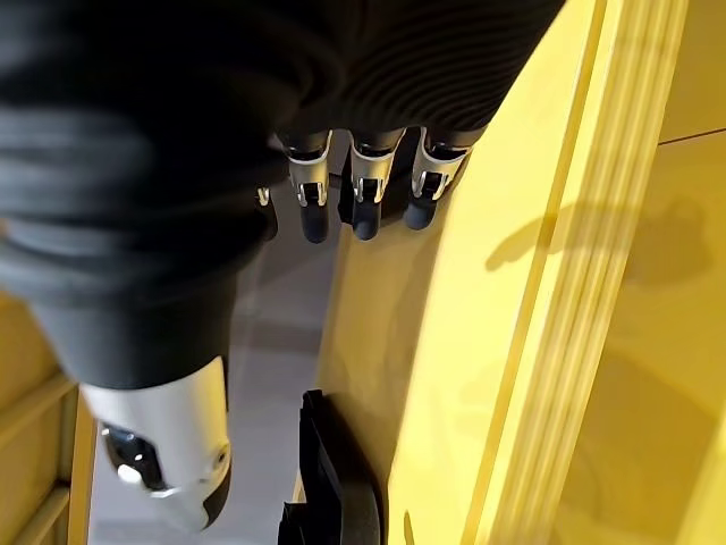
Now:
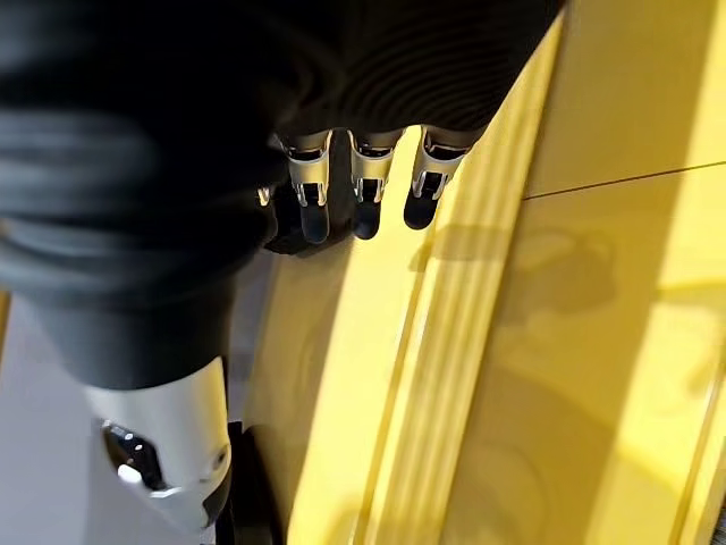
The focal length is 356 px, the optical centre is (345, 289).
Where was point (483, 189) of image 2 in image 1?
[622, 137]
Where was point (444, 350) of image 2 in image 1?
[574, 316]
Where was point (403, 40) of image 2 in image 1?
on the gripper
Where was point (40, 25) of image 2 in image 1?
on the gripper
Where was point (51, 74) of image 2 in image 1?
on the gripper
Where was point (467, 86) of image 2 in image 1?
on the gripper
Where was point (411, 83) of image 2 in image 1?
on the gripper
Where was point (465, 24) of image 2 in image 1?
on the gripper
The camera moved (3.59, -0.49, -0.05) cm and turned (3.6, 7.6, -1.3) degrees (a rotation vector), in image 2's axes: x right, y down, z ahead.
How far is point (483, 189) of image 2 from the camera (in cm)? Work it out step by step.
Same point in image 1: (622, 137)
Lens distortion: small
Corrected for the turn = (622, 137) rotated by (-3.6, -7.6, 1.3) degrees = (551, 180)
Disparity in x = 551 - 483 = 68 px
Pixels from centre = 551 - 345 = 206 px
Depth = (focal length * move right - pixels from centre * move ahead) / disparity = (356 * 3.59 - 206 * (-0.05)) / 68 = (1278.04 - (-10.3)) / 68 = 1288.34 / 68 = 18.9 cm
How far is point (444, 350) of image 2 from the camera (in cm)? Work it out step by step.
Same point in image 1: (574, 316)
Lens distortion: small
Corrected for the turn = (574, 316) rotated by (-3.6, -7.6, 1.3) degrees = (513, 340)
Disparity in x = 513 - 444 = 69 px
Pixels from centre = 513 - 345 = 168 px
Depth = (focal length * move right - pixels from centre * move ahead) / disparity = (356 * 3.59 - 168 * (-0.05)) / 69 = (1278.04 - (-8.4)) / 69 = 1286.44 / 69 = 18.6 cm
